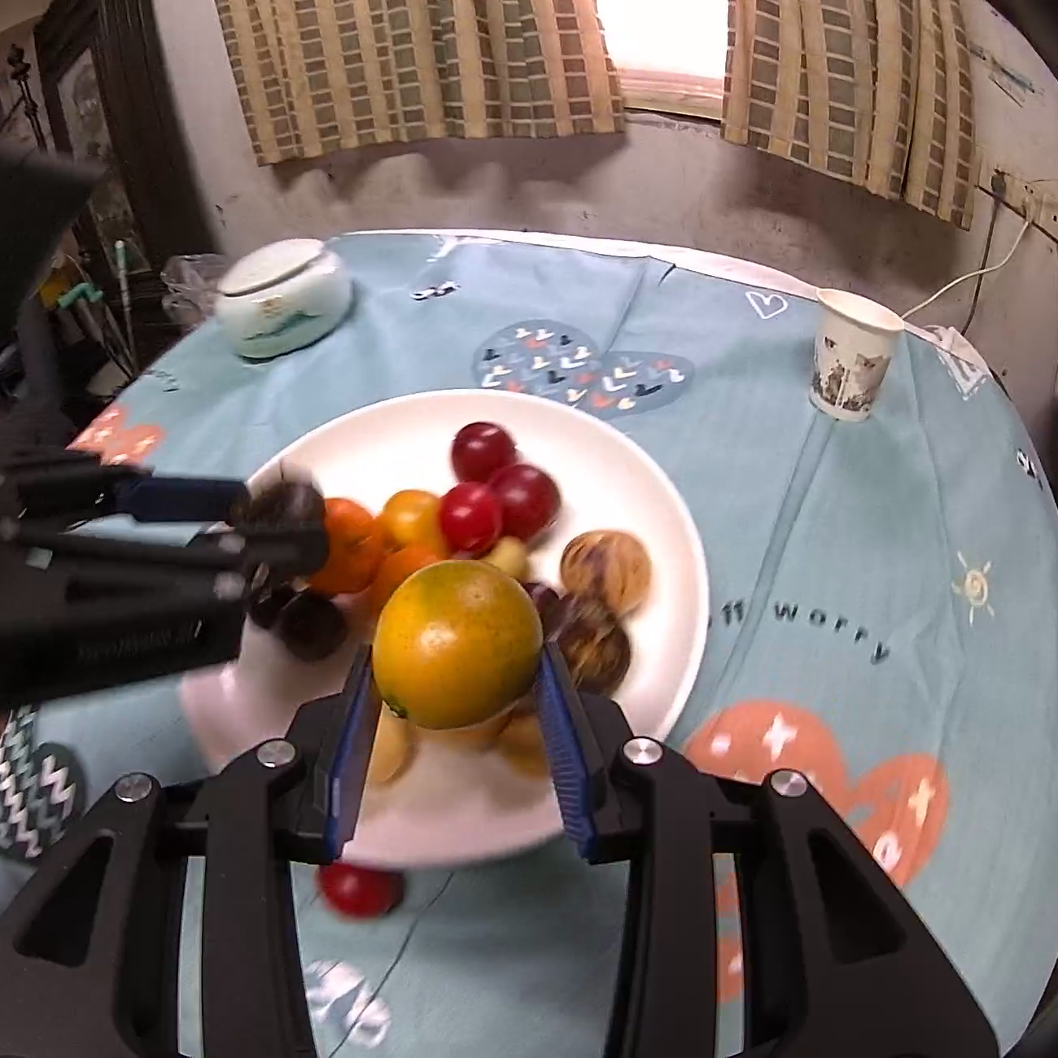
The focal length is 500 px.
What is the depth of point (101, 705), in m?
0.229
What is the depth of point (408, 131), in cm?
73.5
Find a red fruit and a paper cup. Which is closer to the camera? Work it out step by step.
Red fruit: at (483, 446), depth ≈ 25.5 cm
Paper cup: at (859, 332), depth ≈ 22.8 cm
Depths: 22.8 < 25.5
Closer to the camera: paper cup
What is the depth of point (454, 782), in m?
0.184
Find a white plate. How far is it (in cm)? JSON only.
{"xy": [456, 806], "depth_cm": 17.5}
